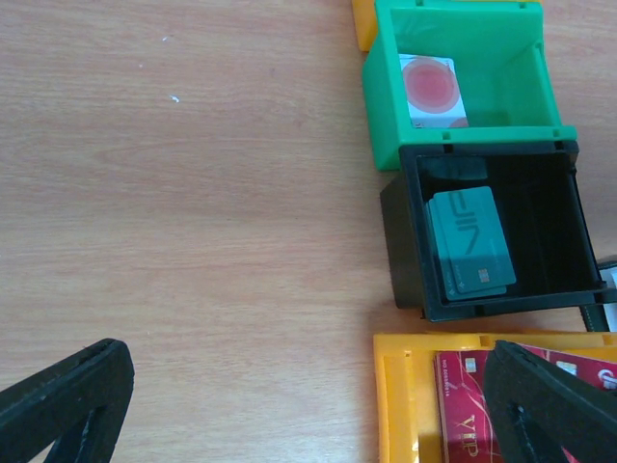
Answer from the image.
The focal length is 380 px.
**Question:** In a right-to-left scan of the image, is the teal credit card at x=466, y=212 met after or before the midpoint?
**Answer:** before

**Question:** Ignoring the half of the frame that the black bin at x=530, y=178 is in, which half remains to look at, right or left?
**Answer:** left

